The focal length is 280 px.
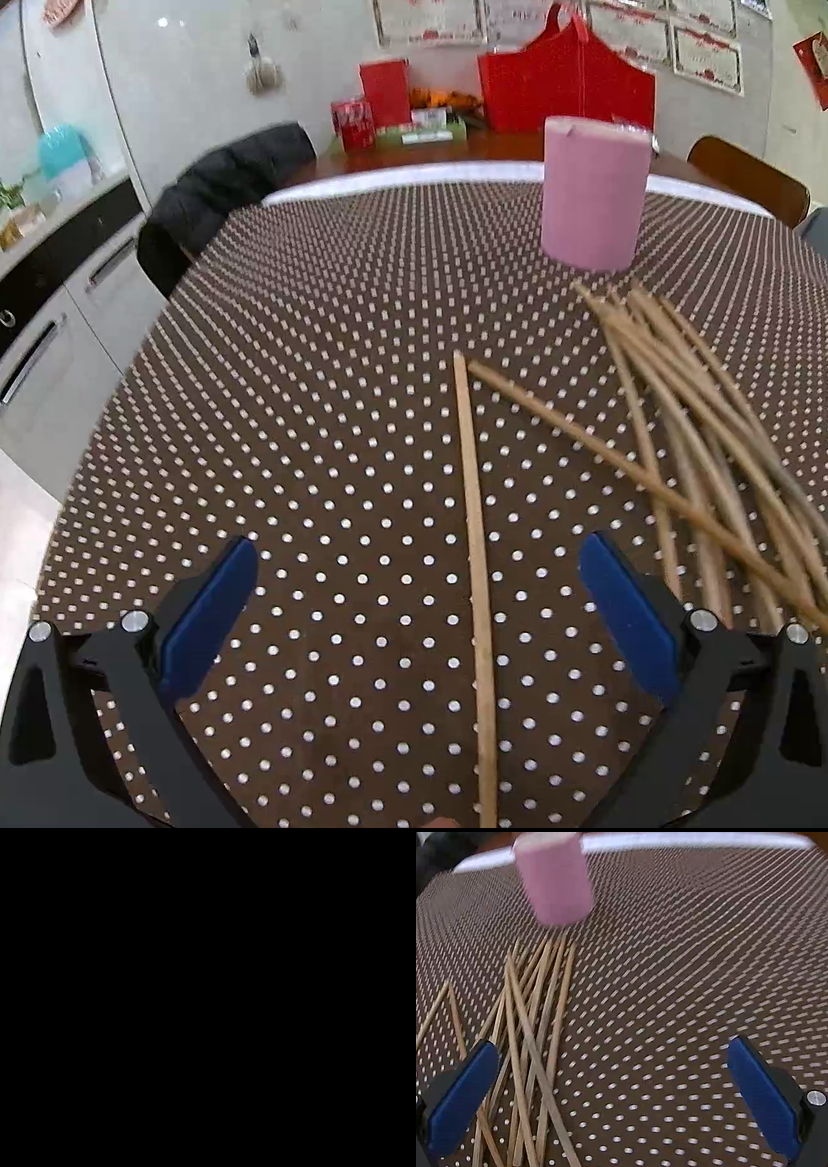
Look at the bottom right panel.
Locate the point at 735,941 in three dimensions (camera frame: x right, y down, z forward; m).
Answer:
(0.126, -0.061, 0.293)

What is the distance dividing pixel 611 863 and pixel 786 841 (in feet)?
1.208

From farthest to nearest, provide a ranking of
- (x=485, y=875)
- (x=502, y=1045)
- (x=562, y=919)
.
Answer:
(x=485, y=875) → (x=562, y=919) → (x=502, y=1045)

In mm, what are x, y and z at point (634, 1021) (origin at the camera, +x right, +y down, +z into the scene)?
(11, 18, 246)

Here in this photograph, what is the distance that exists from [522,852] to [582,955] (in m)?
0.134

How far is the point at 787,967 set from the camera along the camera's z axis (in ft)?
0.847

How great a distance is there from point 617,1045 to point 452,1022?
0.581 ft

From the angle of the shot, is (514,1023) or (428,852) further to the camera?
(428,852)

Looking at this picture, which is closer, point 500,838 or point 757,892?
point 757,892

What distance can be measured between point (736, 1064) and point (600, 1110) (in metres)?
0.124

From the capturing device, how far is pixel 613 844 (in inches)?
18.86

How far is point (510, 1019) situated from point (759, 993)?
0.228 m

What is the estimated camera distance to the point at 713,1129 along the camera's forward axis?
177 millimetres

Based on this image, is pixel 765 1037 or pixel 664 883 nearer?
pixel 765 1037

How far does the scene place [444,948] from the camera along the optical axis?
349 millimetres

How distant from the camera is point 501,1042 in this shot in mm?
239

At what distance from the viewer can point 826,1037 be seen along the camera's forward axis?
20.1 centimetres

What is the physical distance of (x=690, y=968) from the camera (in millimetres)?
275

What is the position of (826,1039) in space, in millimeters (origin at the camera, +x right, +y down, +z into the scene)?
(177, 41, 200)

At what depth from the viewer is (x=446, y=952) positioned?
1.123 ft

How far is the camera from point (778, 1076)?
0.083 m

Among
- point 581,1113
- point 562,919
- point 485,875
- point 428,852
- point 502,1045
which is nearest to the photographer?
point 581,1113

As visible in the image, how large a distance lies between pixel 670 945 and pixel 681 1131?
0.628 feet
